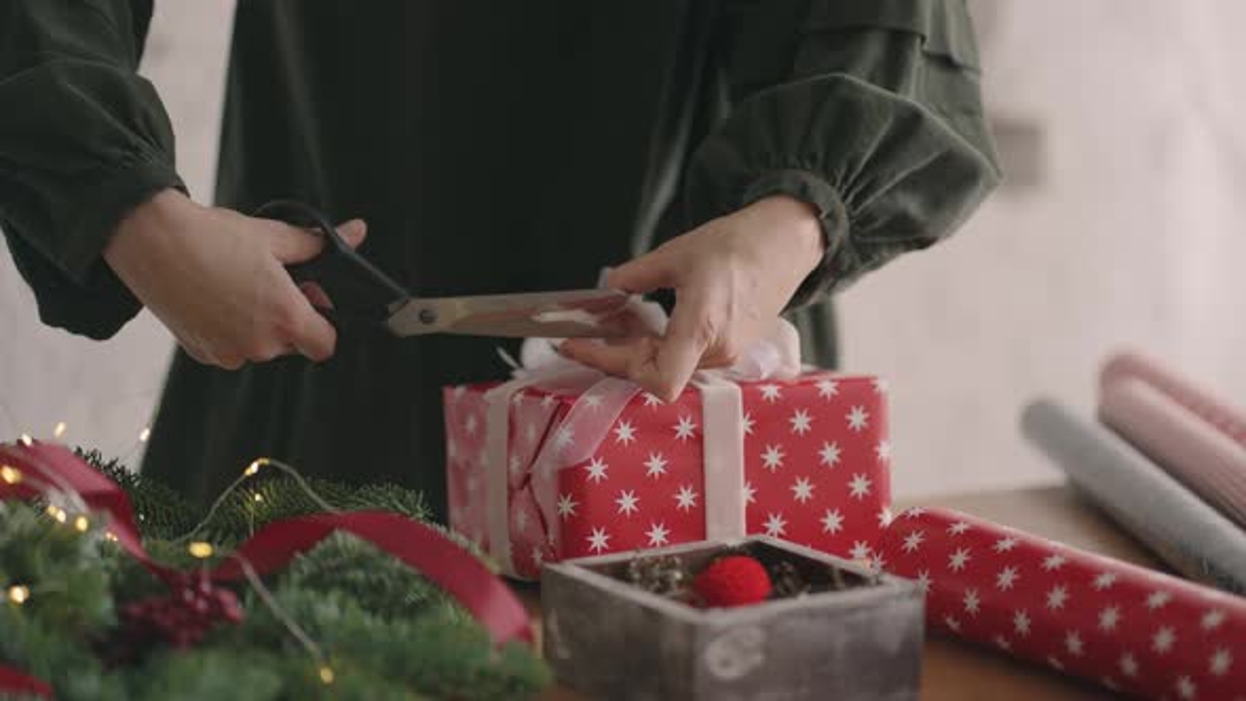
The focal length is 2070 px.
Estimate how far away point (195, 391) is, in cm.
142.4
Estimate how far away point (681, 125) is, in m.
1.375
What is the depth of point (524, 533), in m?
1.134
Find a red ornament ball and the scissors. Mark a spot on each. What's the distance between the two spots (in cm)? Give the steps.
Red ornament ball: pixel (733, 583), depth ≈ 91.7 cm
Scissors: pixel (442, 315), depth ≈ 112.0 cm
Gap across the image ≈ 19.1 cm
Depth gap = 112.0 - 91.7 = 20.3 cm
Distance = √(gap across the image² + depth gap²) = √(19.1² + 20.3²) = 27.9 cm
